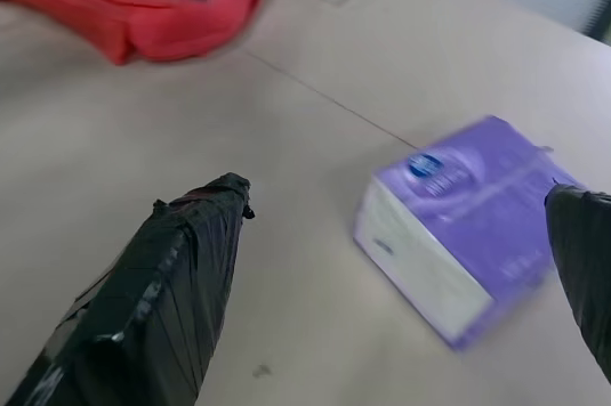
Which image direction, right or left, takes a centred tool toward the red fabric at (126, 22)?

Left

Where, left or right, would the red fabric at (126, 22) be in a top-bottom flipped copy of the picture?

Left

